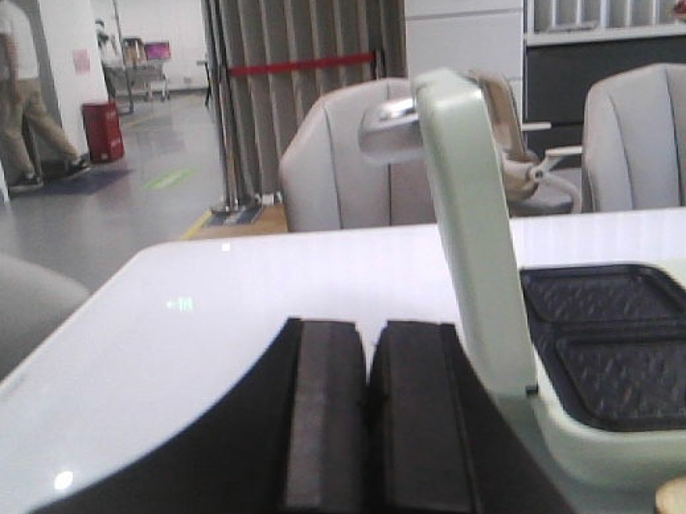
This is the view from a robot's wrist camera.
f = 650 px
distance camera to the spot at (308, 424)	8.8 cm.
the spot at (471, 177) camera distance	31.0 cm.
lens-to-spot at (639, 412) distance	37.6 cm.
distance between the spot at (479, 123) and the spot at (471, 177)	2.6 cm.
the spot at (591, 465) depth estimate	36.0 cm.
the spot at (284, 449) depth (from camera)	8.2 cm.
